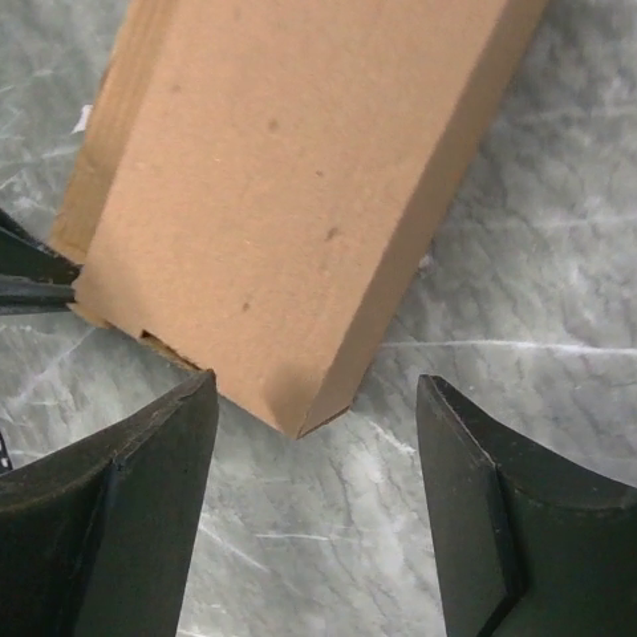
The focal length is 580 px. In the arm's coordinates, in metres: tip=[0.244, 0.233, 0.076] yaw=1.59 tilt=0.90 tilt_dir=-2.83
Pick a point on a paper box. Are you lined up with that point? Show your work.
Paper box: at (297, 173)
Where the gripper would land if lowered straight down: (344, 378)
Error right in the picture ≈ -0.009 m
Error up in the picture ≈ 0.057 m
Picture right, in the arm's axes = (cos(yaw), sin(yaw)) = (cos(1.59), sin(1.59)) = (-0.019, 1.000)
Picture up, in the arm's axes = (-sin(yaw), cos(yaw)) = (-1.000, -0.019)
Move = error right × picture right + error up × picture up = -0.009 × (-0.019, 1.000) + 0.057 × (-1.000, -0.019) = (-0.057, -0.010) m
New position = tip + move = (0.244, 0.233) + (-0.057, -0.010) = (0.187, 0.223) m
Length of the move = √((-0.057)² + (-0.010)²) = 0.058 m
Lined up (within 0.02 m)? 0.058 ≥ 0.02, so no
